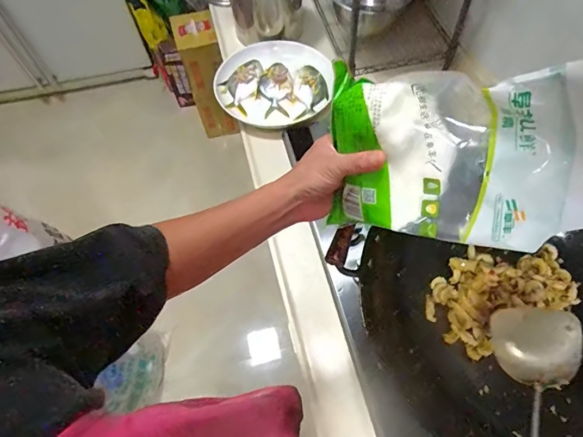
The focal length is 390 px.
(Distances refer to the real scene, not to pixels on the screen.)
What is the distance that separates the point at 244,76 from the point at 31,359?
79.1 cm

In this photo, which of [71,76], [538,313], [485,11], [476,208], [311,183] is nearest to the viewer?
[476,208]

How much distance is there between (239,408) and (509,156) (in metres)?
0.40

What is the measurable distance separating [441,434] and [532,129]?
0.46 meters

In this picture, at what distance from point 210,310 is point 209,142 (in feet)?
2.95

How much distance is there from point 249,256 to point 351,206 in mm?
1044

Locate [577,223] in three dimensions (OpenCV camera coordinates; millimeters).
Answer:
(254, 4, 331)

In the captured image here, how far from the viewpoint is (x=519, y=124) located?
33.6cm

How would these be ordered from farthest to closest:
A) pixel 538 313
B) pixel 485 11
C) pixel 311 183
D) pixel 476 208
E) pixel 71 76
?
1. pixel 71 76
2. pixel 485 11
3. pixel 538 313
4. pixel 311 183
5. pixel 476 208

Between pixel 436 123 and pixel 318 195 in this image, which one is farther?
pixel 318 195

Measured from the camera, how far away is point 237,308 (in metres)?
1.52

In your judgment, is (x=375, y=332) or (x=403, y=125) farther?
(x=375, y=332)

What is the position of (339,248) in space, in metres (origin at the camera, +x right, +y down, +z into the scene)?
(0.064, 0.039, 0.515)

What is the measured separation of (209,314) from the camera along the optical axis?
1504mm

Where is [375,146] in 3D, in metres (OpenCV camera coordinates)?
(0.088, -0.075, 0.401)

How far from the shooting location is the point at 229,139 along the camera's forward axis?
1.99 meters

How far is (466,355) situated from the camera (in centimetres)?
58.2

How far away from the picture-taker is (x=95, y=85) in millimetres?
2212

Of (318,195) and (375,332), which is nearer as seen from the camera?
(318,195)

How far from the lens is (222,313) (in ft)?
4.97

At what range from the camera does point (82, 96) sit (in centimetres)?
221.3

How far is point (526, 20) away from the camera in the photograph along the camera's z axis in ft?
2.72

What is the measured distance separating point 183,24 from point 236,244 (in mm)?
1341
